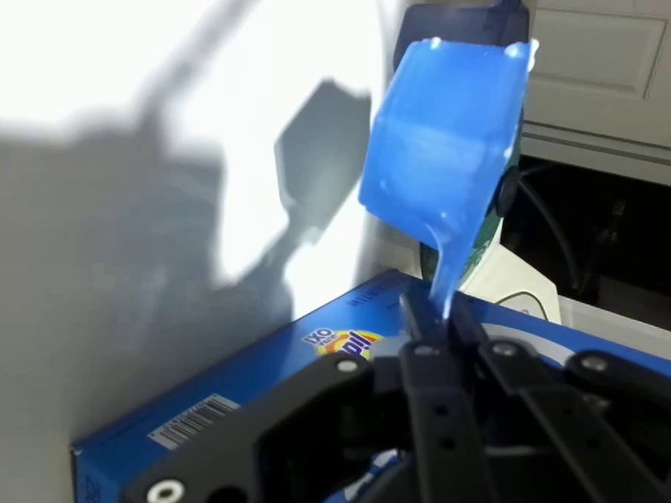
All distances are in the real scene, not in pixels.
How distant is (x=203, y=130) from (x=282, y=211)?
0.075 meters

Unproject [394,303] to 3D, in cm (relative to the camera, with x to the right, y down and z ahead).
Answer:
(4.0, 3.5, 36.8)

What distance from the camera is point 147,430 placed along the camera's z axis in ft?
0.732

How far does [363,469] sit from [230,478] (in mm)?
44

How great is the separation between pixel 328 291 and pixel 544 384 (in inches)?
10.05

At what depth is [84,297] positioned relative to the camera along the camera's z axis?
7.83 inches

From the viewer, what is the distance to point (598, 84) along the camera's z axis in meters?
1.585

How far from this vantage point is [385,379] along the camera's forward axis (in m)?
0.124

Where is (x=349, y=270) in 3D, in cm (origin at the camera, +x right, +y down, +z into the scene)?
(1.0, 1.3, 37.5)

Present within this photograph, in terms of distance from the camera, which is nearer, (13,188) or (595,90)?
(13,188)

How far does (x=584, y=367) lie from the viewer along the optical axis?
0.118m

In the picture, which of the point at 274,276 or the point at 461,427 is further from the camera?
the point at 274,276

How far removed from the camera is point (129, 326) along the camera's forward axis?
0.221 metres

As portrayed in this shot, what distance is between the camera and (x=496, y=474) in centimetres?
8.8

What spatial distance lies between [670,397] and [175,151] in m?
0.181

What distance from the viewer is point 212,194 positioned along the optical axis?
0.240 m

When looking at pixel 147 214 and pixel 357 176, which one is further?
pixel 357 176
